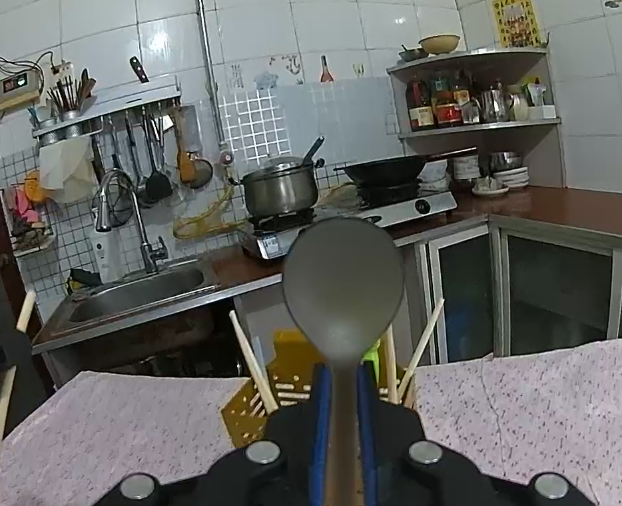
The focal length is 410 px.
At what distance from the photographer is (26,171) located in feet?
4.280

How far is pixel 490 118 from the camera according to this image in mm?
1567

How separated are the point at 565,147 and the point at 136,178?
177.7 centimetres

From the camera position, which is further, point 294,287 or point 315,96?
point 315,96

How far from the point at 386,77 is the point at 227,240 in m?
1.043

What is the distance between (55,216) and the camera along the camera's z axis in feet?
4.540

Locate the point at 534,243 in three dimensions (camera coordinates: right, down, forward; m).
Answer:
(0.739, -0.038, 1.215)

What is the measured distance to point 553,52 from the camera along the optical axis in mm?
1402

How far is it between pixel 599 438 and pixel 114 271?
1.551 meters

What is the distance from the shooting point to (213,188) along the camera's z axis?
1.577 m

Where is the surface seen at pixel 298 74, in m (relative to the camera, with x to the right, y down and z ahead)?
(-0.062, -0.762, 1.633)

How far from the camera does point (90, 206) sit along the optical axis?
4.682 ft

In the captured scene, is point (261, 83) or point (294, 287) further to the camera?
point (261, 83)

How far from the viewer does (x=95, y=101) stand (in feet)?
4.404

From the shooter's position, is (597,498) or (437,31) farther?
(437,31)

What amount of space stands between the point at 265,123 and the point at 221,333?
867 mm

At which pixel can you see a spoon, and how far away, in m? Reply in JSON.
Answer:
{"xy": [343, 295], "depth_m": 0.124}

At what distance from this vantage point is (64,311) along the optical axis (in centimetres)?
116.7
